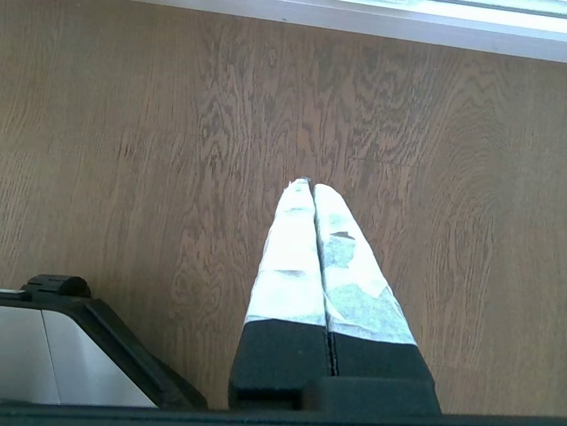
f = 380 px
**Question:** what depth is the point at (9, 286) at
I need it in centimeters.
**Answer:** 64.6 centimeters

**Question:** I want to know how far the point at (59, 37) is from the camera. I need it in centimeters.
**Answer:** 67.8 centimeters

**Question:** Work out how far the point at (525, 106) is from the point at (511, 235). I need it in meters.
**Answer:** 0.236 meters

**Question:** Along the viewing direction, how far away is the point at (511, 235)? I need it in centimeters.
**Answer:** 68.1 centimeters

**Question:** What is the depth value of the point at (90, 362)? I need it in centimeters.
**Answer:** 39.5 centimeters

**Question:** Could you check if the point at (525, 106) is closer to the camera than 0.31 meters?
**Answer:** no

